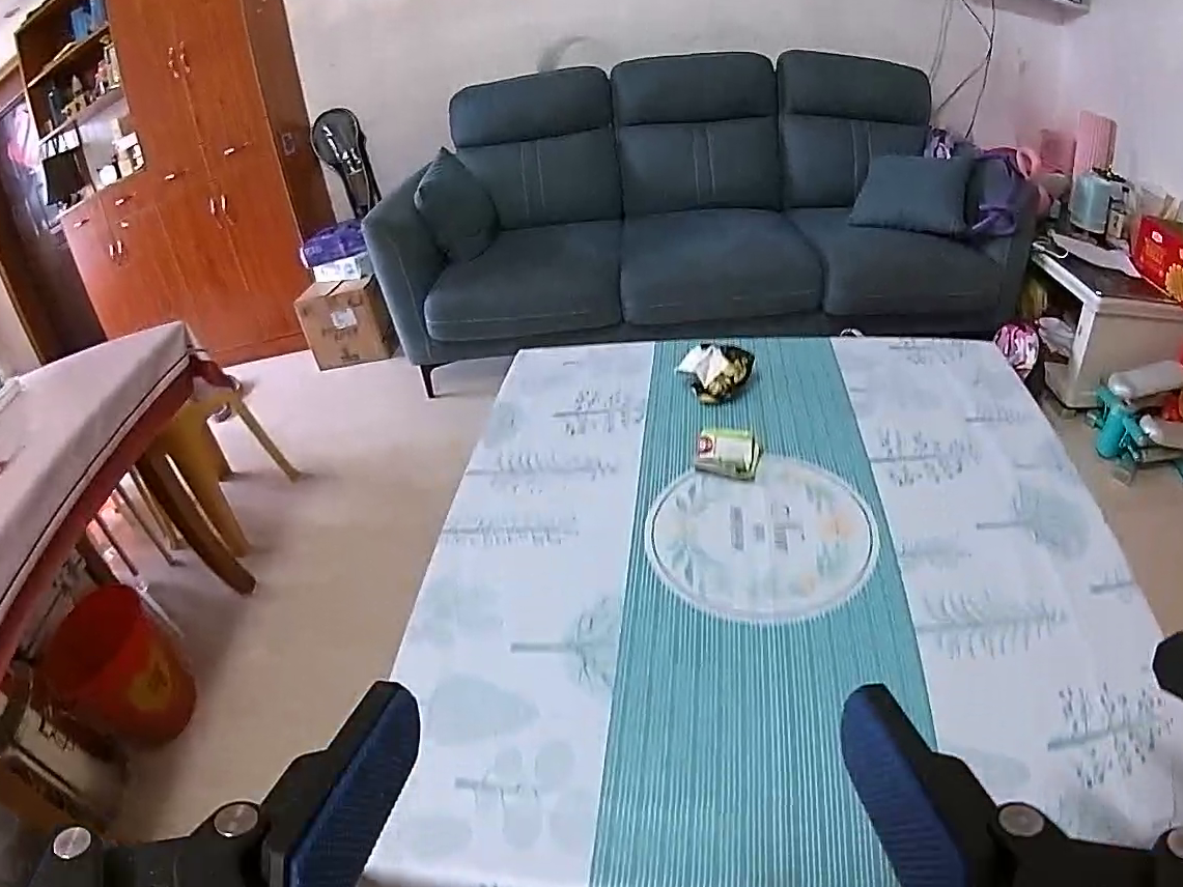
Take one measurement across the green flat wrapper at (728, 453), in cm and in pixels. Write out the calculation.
True size ~ 7.8 cm
Opposite edges: (694, 449), (760, 457)
Size in the image = sqrt((760 - 694)**2 + (457 - 449)**2) = 66 px
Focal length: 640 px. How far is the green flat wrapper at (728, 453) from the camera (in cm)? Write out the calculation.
Distance from the camera = focal length * true size / size in the image = 640 * 7.8 / 66 = 75.6 cm
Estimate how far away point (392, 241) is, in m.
1.967
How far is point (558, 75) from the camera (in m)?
2.185
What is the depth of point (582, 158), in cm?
238.7
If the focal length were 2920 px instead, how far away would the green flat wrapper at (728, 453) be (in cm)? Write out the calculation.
Distance from the camera = focal length * true size / size in the image = 2920 * 7.8 / 66 = 345.1 cm
